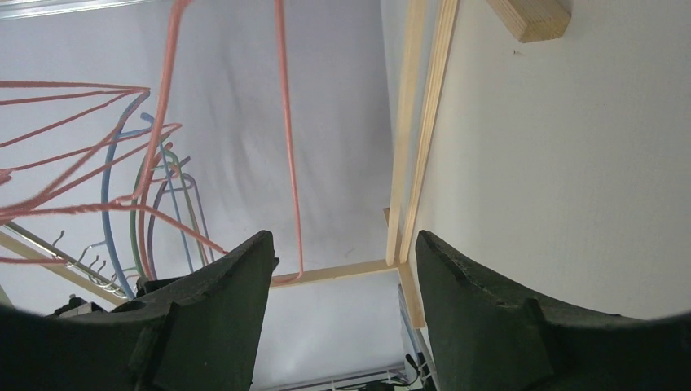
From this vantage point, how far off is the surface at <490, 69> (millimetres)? about 266mm
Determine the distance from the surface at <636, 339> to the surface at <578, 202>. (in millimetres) about 177mm
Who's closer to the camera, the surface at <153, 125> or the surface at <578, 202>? the surface at <578, 202>
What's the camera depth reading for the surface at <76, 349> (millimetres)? about 44mm
